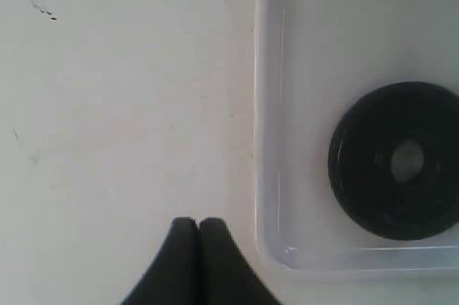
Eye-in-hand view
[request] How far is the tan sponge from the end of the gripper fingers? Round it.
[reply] I don't see any tan sponge in this image.
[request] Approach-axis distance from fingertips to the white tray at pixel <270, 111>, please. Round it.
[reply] 16 cm
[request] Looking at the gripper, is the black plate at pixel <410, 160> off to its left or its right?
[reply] Right
